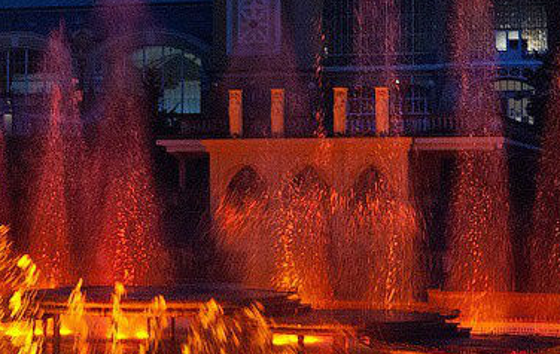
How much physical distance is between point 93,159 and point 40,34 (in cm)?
1488

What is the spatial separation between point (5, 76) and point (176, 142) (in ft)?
55.4

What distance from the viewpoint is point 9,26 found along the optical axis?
56978 millimetres

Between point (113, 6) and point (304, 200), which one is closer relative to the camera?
point (304, 200)

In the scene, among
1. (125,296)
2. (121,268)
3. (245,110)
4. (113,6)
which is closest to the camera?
(125,296)

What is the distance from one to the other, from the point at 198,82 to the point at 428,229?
63.2 ft

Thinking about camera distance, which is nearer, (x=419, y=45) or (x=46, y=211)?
(x=46, y=211)

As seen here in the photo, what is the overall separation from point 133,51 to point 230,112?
15064mm

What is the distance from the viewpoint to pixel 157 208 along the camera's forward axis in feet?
132

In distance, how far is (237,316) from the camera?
69.1 feet

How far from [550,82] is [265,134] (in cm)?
809

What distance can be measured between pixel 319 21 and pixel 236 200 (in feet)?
36.2

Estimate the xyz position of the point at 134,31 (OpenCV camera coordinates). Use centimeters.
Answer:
(-559, -558, 5482)

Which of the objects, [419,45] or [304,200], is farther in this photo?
[419,45]

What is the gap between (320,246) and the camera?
34.8 metres

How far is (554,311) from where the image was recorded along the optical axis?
24.3 m

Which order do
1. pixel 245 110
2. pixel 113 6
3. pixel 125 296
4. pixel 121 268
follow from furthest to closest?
pixel 113 6
pixel 245 110
pixel 121 268
pixel 125 296

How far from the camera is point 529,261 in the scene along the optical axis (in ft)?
105

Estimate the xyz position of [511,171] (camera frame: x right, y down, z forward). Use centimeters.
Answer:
(609, -15, 3806)

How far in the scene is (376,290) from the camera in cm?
3078

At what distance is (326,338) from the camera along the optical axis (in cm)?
2032

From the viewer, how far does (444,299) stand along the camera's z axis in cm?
2584

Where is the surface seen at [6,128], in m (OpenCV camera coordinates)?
(-10.13, -1.78, 52.80)
